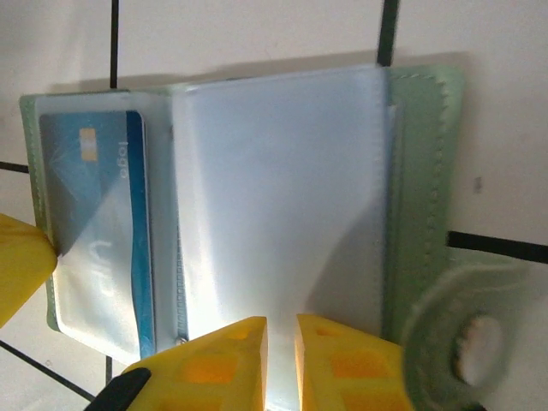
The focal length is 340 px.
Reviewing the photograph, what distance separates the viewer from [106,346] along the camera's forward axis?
0.417 feet

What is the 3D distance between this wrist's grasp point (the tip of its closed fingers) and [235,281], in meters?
0.02

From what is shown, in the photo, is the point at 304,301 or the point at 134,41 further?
the point at 134,41

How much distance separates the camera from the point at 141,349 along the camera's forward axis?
11.6 centimetres

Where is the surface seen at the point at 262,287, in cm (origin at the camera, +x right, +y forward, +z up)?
(-0.3, 9.5, -2.2)

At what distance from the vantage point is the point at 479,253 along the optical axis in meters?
0.08

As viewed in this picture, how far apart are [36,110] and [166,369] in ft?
0.40

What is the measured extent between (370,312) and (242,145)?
0.05m

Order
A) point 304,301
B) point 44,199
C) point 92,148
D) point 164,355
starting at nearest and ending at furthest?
point 164,355 < point 304,301 < point 92,148 < point 44,199

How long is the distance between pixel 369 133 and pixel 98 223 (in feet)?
0.33

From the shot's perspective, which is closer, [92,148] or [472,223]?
[472,223]

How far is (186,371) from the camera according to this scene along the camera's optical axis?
6.7cm

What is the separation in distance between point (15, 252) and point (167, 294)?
0.06 meters

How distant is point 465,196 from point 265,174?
0.160ft

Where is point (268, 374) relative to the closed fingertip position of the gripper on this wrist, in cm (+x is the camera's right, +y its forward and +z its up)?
(-0.4, 0.3, -1.3)

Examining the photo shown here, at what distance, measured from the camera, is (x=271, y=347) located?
3.77 inches

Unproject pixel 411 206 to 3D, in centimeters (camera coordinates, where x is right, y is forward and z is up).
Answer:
(3.2, 7.9, 0.1)

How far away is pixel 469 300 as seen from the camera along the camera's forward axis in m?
0.08

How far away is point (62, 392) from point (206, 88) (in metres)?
0.17

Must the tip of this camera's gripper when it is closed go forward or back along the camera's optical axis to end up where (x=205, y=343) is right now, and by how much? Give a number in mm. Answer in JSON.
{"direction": "back", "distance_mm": 19}

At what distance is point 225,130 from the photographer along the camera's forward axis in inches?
3.64

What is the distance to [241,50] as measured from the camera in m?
0.10

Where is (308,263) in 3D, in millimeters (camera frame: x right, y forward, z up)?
(9, 88, -14)

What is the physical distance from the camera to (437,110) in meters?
0.08

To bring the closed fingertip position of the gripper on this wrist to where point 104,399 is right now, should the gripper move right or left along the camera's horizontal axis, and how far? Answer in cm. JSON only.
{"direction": "left", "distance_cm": 3.0}

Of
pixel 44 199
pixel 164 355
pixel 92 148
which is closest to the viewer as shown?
pixel 164 355

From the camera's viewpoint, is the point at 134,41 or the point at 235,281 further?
the point at 134,41
